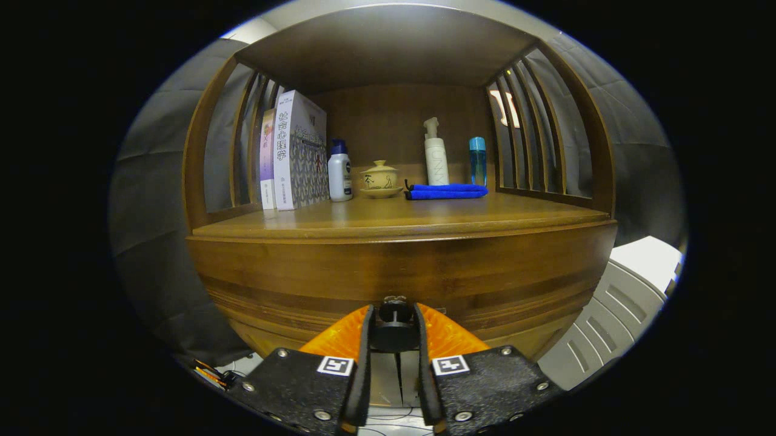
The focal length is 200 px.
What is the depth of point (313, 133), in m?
0.341
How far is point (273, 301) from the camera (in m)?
0.160
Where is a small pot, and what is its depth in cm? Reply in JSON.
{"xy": [381, 176], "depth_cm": 35.8}
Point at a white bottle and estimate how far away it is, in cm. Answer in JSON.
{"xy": [434, 144], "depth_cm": 37.1}
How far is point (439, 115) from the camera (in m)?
0.426
